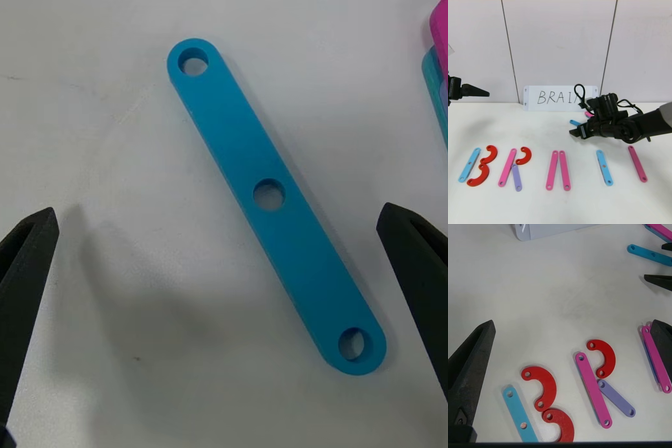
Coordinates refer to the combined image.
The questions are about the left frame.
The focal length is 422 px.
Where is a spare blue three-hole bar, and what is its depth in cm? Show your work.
Pixel: (276, 207)
Opposite edges: (178, 44), (369, 372)
Span in the image = √((369 - 178)² + (372 - 44)²) = 380 px
True span ≈ 11.7 cm
Depth = focal length × true span / span in the image = 422 × 11.7 / 380 = 13.0 cm
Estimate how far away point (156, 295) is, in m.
0.132
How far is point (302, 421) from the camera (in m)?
0.124
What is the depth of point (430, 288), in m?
0.097
